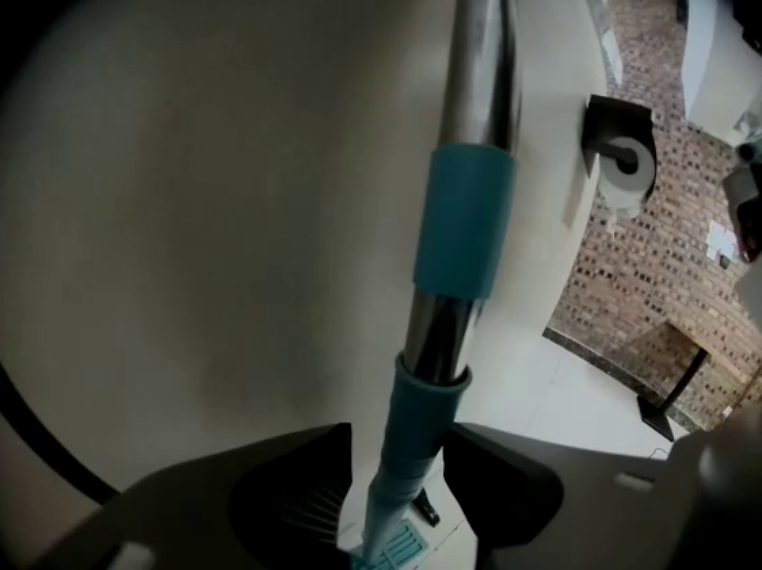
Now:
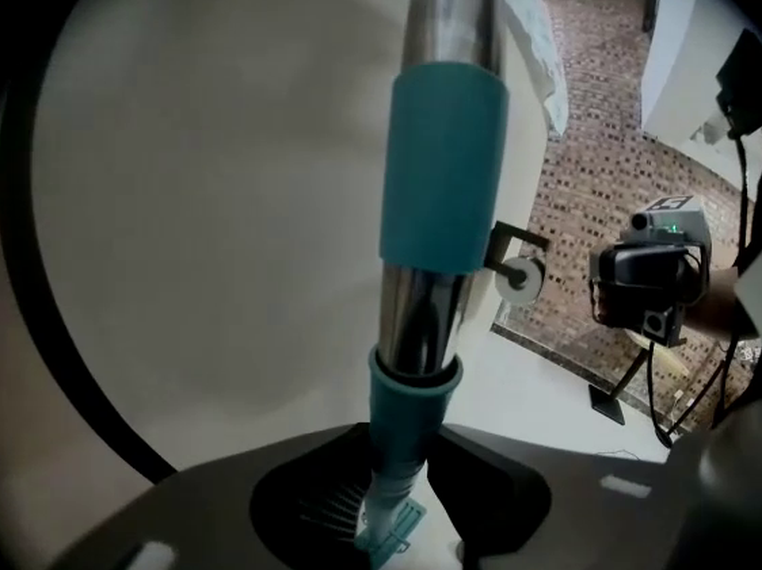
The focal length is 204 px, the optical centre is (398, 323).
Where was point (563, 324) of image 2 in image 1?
[613, 326]
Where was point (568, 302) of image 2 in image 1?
[620, 301]
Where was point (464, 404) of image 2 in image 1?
[509, 402]
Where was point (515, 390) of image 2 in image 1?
[564, 393]
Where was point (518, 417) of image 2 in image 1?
[569, 423]
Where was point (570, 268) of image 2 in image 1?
[621, 263]
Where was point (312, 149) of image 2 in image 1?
out of view
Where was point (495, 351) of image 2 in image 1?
[539, 351]
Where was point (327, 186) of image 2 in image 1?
out of view
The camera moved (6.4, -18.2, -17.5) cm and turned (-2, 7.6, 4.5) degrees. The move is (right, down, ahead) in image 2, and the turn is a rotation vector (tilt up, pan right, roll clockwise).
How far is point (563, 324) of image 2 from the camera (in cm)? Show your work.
Same point in image 1: (613, 326)
Lens distortion: too large to triangulate
Estimated depth ≈ 179.7 cm
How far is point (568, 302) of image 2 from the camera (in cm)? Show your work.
Same point in image 1: (620, 301)
Lens distortion: too large to triangulate
Estimated depth ≈ 171.1 cm
